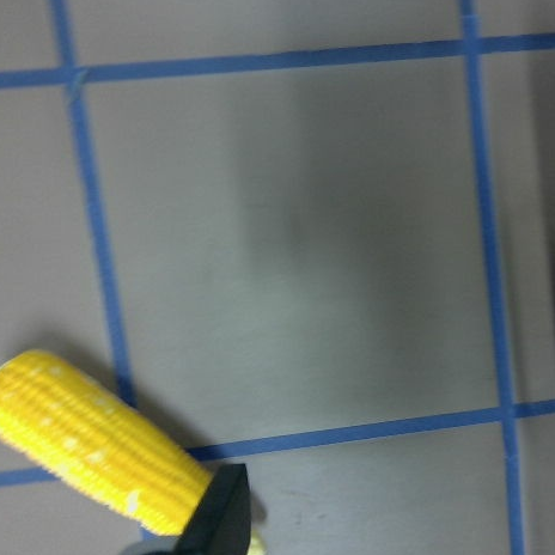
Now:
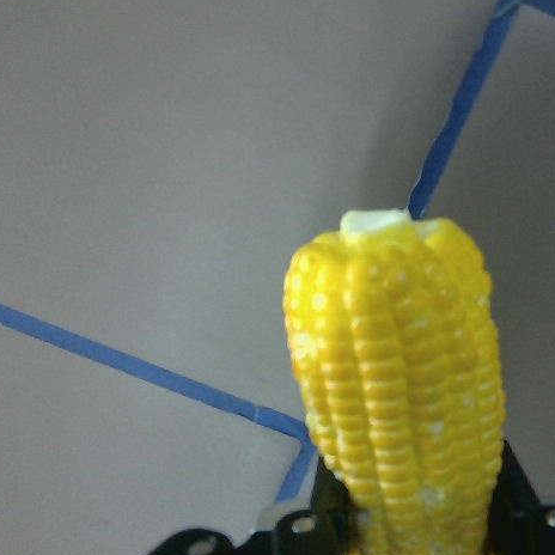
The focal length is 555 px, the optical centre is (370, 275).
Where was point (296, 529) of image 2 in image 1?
on the gripper
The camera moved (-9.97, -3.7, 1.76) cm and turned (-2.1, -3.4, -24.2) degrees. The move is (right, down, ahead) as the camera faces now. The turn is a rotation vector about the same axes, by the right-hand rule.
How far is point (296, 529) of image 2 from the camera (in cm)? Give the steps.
In image 1: it moves with the camera, so can't triangulate
Depth ≈ 11.0 cm
